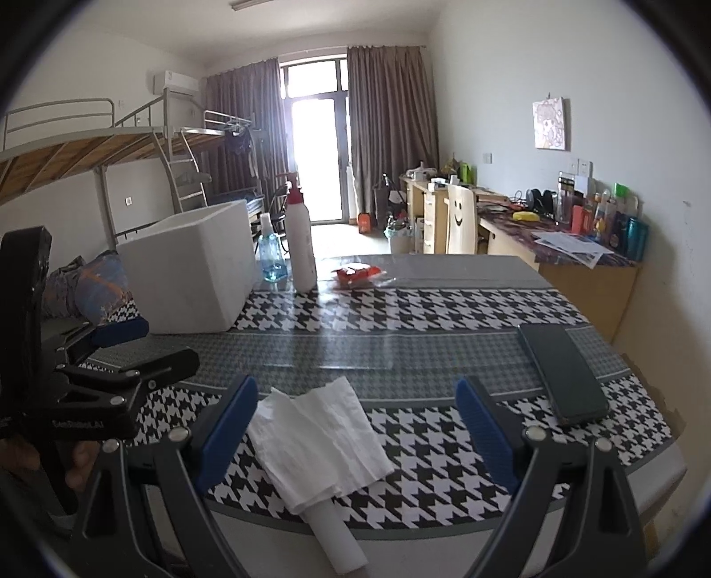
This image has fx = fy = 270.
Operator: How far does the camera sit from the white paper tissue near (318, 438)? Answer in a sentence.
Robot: The white paper tissue near (318, 438) sits 18.7 centimeters from the camera.
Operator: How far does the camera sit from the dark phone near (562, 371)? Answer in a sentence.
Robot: The dark phone near (562, 371) sits 21.5 centimeters from the camera.
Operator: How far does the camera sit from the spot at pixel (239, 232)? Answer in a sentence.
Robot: The spot at pixel (239, 232) sits 38.2 centimeters from the camera.
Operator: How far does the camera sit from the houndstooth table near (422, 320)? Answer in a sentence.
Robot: The houndstooth table near (422, 320) sits 34.2 centimeters from the camera.
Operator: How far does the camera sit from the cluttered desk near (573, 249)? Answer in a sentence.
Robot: The cluttered desk near (573, 249) sits 57.6 centimeters from the camera.
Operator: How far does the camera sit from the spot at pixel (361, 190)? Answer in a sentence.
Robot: The spot at pixel (361, 190) sits 336.3 centimeters from the camera.
